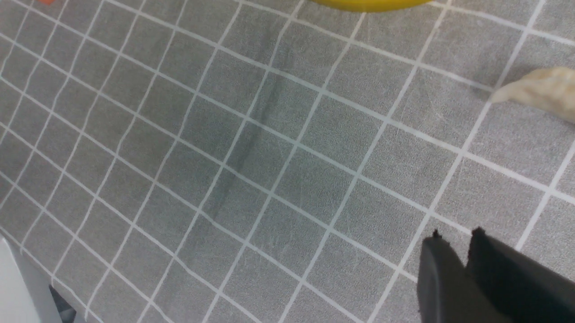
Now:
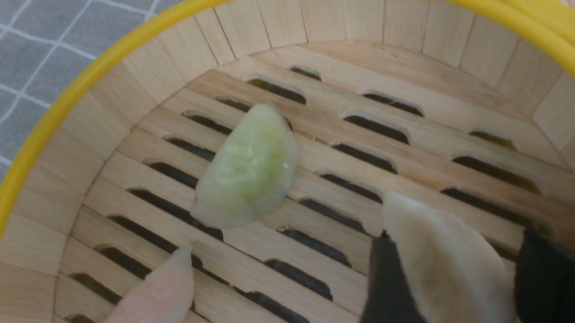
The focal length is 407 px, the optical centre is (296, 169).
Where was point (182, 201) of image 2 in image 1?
out of view
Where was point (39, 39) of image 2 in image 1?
out of view
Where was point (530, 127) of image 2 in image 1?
out of view
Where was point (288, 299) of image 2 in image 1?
out of view
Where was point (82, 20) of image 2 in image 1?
out of view
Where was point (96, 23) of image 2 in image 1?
out of view
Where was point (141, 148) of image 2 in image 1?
out of view
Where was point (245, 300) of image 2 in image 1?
out of view
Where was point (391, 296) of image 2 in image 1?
on the gripper
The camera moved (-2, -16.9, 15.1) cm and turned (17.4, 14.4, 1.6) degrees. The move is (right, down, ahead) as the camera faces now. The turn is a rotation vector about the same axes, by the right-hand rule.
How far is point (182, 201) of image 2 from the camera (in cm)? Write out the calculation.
Same point in image 1: out of view, so can't triangulate
Depth by eye ≈ 17.2 cm
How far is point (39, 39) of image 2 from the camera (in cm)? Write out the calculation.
Same point in image 1: out of view, so can't triangulate
Depth by eye ≈ 27.2 cm
